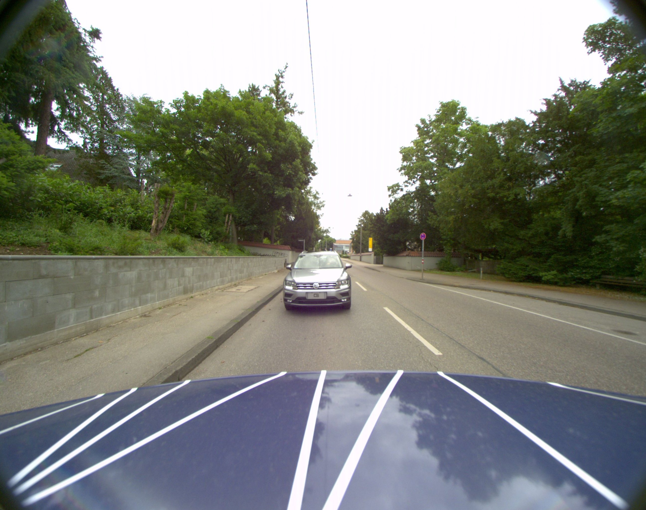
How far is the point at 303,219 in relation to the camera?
90.4ft

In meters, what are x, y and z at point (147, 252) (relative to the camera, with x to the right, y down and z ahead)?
(-5.89, -0.18, 7.57)

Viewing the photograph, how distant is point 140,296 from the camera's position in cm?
483

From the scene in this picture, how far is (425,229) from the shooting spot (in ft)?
85.6

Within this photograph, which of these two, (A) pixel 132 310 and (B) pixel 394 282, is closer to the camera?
(A) pixel 132 310

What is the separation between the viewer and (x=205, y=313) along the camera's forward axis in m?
5.71

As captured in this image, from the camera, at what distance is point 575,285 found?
38.3 feet

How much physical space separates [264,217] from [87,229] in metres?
12.8

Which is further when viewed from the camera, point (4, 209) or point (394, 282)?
point (394, 282)

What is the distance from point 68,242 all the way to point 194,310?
3280 millimetres

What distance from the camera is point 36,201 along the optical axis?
17.9 ft

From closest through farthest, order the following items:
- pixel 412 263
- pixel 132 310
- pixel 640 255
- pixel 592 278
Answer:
pixel 132 310 < pixel 640 255 < pixel 592 278 < pixel 412 263

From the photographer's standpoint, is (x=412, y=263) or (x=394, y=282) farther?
(x=412, y=263)

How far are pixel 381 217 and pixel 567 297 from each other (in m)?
19.8

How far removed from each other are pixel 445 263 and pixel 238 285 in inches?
778

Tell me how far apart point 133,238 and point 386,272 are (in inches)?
727

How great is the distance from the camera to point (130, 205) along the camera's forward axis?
8889 millimetres

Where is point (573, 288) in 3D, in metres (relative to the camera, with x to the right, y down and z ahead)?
(12.45, 1.56, 11.33)

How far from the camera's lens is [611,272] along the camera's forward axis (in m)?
10.3

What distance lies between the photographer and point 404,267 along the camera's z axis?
24148 millimetres

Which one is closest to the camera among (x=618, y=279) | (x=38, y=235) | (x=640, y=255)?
(x=38, y=235)

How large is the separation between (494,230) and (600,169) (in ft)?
20.6

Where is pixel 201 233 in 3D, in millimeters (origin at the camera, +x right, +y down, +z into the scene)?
(-6547, -1250, 12080)
